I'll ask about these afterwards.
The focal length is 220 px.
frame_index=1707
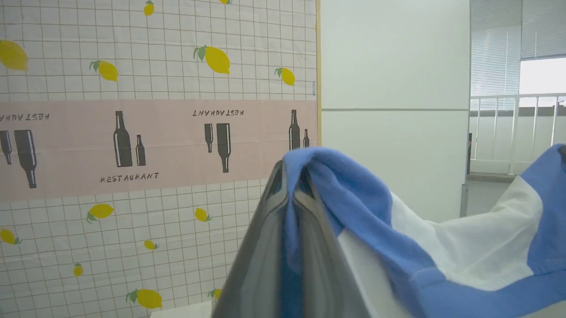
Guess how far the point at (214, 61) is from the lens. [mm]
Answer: 738
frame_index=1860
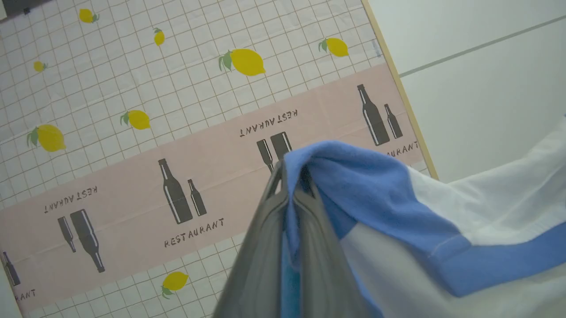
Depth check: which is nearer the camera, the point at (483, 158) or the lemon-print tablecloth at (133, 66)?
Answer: lemon-print tablecloth at (133, 66)
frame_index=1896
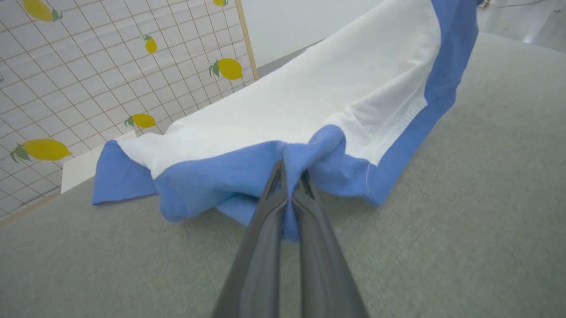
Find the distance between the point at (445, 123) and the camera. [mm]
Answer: 223
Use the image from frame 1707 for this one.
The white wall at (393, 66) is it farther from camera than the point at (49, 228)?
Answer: yep
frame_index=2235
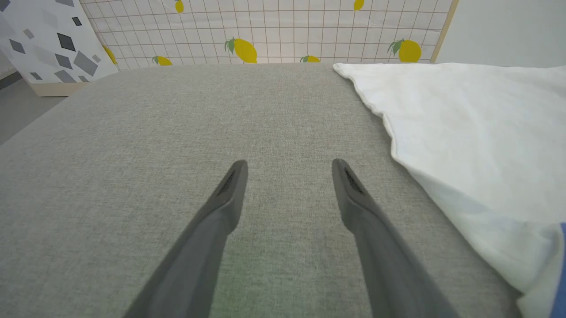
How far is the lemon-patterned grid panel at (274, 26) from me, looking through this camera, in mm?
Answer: 742
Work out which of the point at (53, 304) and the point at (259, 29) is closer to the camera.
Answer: point at (53, 304)
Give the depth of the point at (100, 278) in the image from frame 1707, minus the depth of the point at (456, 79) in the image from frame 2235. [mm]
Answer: 461
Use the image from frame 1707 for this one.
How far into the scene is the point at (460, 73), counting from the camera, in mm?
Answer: 1320
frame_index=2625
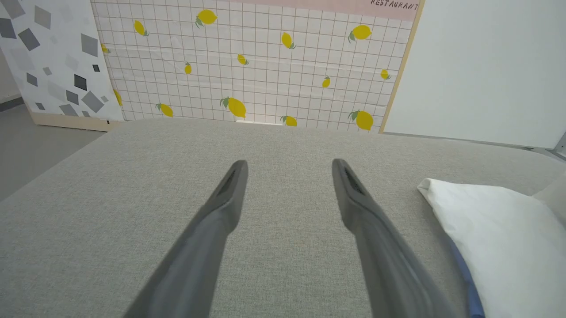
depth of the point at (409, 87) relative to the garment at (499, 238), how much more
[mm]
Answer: 824
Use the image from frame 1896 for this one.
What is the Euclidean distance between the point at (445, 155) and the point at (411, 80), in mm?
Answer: 77
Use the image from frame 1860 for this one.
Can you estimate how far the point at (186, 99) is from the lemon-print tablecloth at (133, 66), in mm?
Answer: 174
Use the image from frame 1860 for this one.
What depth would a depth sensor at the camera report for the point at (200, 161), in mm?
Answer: 587
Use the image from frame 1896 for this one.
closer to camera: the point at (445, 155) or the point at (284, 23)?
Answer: point at (445, 155)
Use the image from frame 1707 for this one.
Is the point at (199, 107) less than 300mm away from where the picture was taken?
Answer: nope
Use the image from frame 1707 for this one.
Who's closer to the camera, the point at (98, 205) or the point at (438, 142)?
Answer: point at (98, 205)
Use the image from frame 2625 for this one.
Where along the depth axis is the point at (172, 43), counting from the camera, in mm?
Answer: 875
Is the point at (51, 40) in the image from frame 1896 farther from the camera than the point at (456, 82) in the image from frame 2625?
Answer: nope
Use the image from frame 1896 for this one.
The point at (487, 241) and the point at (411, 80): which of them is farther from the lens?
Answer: point at (411, 80)
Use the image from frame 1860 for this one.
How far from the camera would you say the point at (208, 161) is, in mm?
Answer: 588
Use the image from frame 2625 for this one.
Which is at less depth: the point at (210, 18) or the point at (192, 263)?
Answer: point at (192, 263)
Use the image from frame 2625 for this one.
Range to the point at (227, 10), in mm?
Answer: 803
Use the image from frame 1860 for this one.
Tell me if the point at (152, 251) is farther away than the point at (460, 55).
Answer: nope
